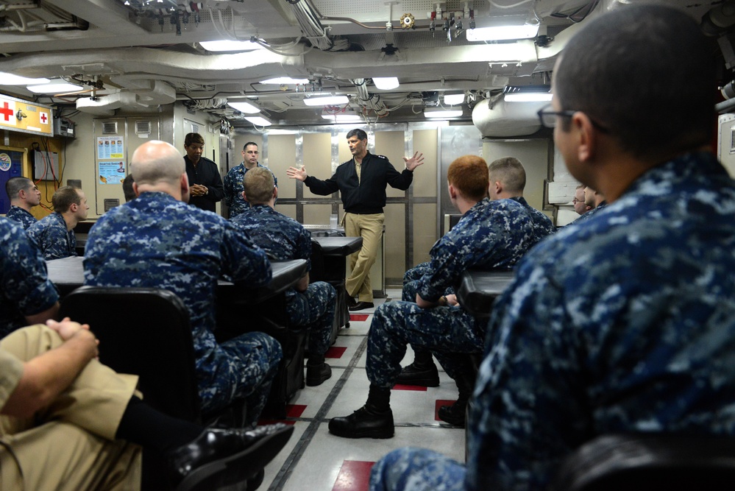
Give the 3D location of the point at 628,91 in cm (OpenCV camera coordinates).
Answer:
(37, -22, 72)

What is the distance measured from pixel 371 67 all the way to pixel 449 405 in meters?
3.34

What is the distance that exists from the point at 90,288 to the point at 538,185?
22.5 feet

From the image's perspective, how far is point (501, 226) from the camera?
233cm

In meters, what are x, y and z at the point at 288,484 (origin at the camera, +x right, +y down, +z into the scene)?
(-0.33, 0.99, 2.12)

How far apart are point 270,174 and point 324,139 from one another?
16.1 ft

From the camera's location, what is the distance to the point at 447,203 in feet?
24.9

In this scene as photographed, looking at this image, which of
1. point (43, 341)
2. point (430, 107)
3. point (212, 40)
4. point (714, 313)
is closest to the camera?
point (714, 313)

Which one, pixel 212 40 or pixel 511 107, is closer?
pixel 212 40

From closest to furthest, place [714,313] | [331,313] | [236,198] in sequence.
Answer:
[714,313], [331,313], [236,198]

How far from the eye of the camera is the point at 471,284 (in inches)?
73.2

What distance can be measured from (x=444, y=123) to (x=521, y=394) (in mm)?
7246

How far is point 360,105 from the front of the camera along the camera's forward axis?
691 centimetres

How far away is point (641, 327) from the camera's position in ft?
1.98

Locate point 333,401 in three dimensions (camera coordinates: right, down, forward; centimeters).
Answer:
(-20, 93, 305)

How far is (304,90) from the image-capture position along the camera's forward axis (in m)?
6.24

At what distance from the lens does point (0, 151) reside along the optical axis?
631cm

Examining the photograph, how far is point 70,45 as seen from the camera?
14.4 ft

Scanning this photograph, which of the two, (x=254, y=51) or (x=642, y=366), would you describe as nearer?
(x=642, y=366)

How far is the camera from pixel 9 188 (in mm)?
4617

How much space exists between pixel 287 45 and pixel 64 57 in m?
2.15

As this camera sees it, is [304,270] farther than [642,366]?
Yes

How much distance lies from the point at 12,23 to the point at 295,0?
243 cm
